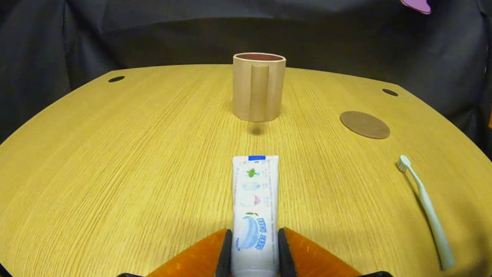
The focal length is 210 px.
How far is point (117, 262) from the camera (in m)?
0.114
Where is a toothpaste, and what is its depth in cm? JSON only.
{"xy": [254, 259], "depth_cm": 11.4}
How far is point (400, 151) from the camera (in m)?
0.262
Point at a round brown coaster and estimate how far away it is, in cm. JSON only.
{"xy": [357, 121], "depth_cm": 32.5}
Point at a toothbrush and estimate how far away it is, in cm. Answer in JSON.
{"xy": [406, 165], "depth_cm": 21.8}
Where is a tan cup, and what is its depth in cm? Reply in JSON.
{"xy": [256, 66], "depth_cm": 22.6}
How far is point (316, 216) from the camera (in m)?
0.170
